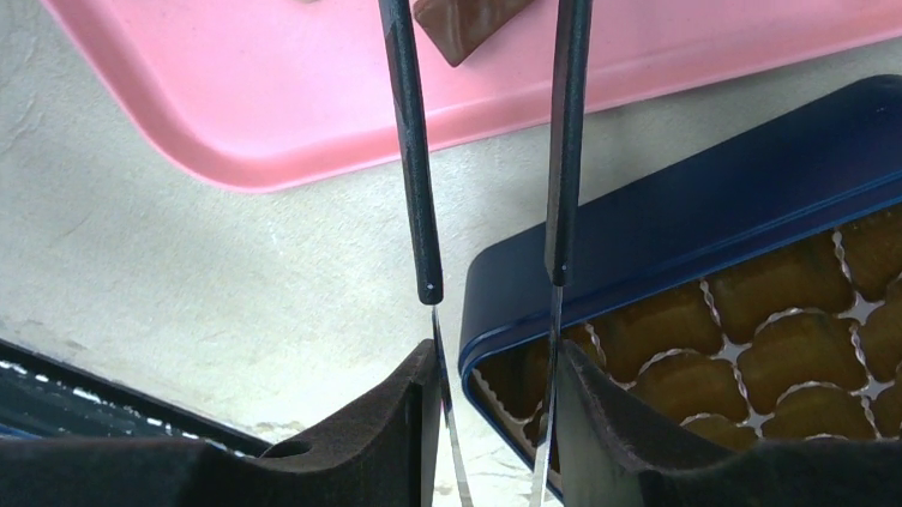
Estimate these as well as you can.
How far forward until the jaws are level with the pink tray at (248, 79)?
Answer:
8.2 centimeters
Tell me the sideways distance I'd have to cover to line up with the pink tray.
Answer:
8.4 centimeters to the left
Need the left-right offset of the navy tin at (881, 142) wrt the fingertips.
Answer:
11.0 centimeters to the right
If you want to line up with the chocolate at (461, 22), is it a left or a right move?
Answer:
Left
Still short of the navy tin at (881, 142) after the jaws advance 3.2 centimeters straight ahead? (yes/no)
Answer:
Yes
How far is it, along the gripper's heading, from the fingertips to the chocolate at (461, 22)?
Answer:
7.1 centimeters
